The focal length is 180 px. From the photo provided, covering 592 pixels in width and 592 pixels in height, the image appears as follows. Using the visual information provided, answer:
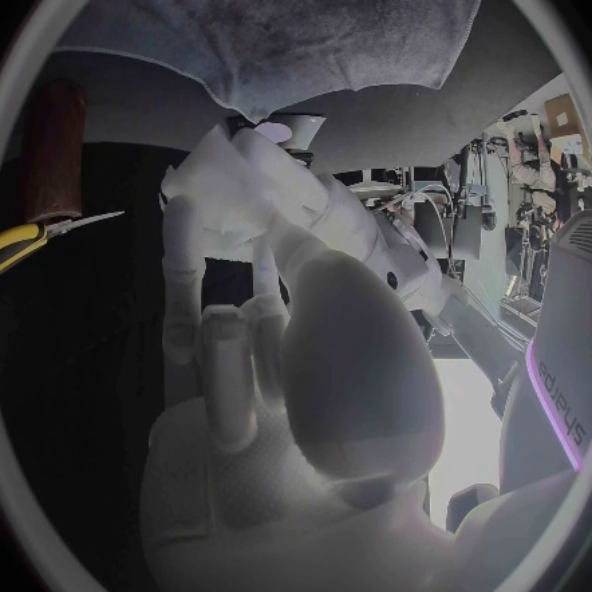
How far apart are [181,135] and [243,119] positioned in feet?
0.373

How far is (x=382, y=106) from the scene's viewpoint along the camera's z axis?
21.7 centimetres

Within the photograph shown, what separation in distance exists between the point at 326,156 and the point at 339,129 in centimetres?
15.3

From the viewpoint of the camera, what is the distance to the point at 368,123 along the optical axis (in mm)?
277

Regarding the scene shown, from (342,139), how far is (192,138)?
325 millimetres

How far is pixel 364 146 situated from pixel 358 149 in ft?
0.077

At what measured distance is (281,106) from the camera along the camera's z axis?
0.218m

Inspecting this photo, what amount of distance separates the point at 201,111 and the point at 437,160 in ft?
2.108

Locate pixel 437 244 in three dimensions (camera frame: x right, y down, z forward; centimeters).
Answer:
(106.2, -30.4, 107.7)

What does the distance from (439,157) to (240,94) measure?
22.35 inches

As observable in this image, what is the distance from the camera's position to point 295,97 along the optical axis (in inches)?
7.83

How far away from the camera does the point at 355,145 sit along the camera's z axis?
15.00 inches

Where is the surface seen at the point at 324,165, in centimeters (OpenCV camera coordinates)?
(9.5, -34.7, 52.9)

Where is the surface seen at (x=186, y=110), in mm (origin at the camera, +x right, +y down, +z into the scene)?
(-156, -209, 173)

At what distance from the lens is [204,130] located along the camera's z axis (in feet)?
0.774

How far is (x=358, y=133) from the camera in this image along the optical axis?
1.042ft

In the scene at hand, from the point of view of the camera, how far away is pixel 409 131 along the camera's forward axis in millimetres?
283

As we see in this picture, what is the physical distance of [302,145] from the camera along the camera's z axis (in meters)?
0.364
